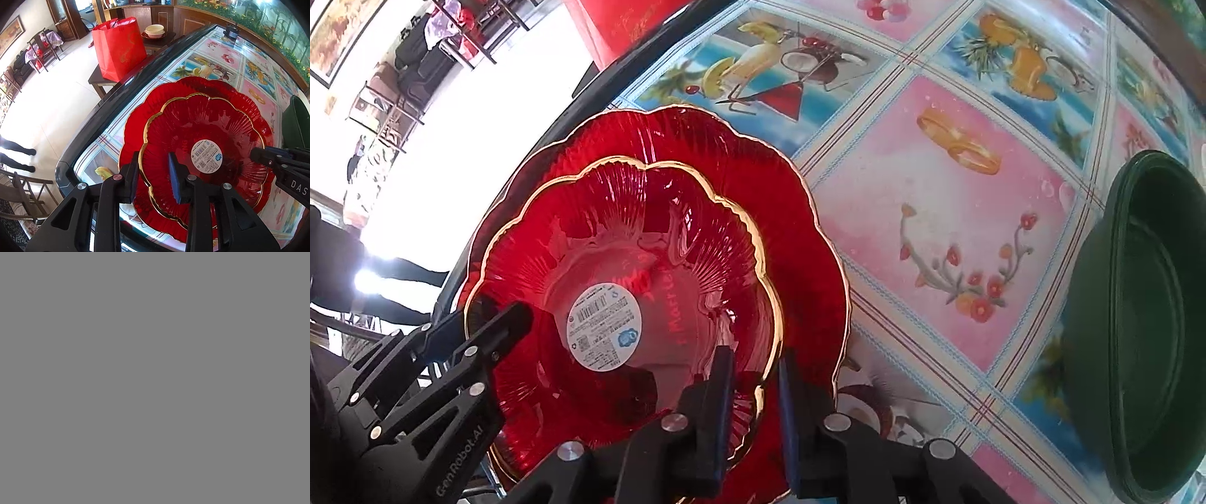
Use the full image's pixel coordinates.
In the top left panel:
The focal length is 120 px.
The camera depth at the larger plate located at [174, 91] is 14.2 centimetres.
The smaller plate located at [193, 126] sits 14.6 centimetres from the camera.
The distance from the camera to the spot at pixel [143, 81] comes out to 20.4 centimetres.
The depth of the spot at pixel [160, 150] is 12.1 centimetres.
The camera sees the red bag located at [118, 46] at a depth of 39.9 centimetres.
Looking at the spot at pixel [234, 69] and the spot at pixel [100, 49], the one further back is the spot at pixel [100, 49].
